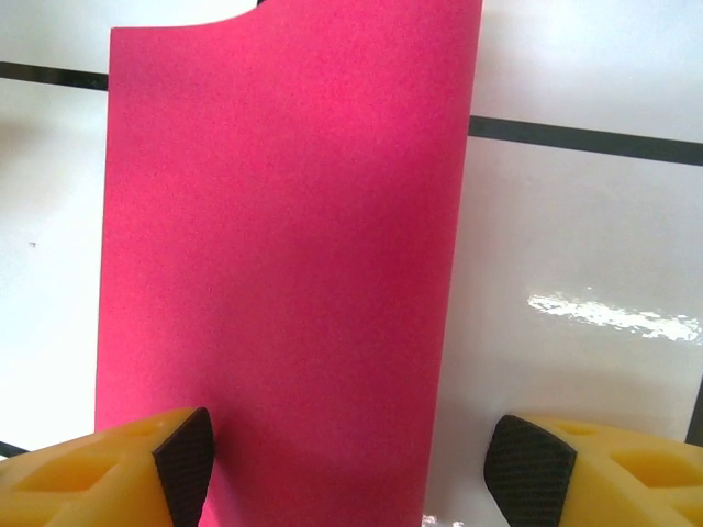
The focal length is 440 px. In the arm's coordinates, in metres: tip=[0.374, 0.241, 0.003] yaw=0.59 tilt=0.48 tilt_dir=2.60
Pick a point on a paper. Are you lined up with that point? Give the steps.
Paper: pixel (286, 253)
Going straight down, the gripper lands at: (360, 428)
Error right in the picture ~ -0.010 m
Error up in the picture ~ 0.038 m
Picture right, in the arm's axes = (cos(yaw), sin(yaw)) = (cos(0.59), sin(0.59)) = (0.831, 0.556)
Picture up, in the arm's axes = (-sin(yaw), cos(yaw)) = (-0.556, 0.831)
Move = error right * picture right + error up * picture up = -0.010 * (0.831, 0.556) + 0.038 * (-0.556, 0.831) = (-0.029, 0.026) m
Target = tip + move = (0.374, 0.241) + (-0.029, 0.026) = (0.345, 0.267) m
Distance to move = sqrt((-0.029)**2 + 0.026**2) = 0.039 m
Lined up (within 0.02 m)? 0.039 >= 0.02, so no
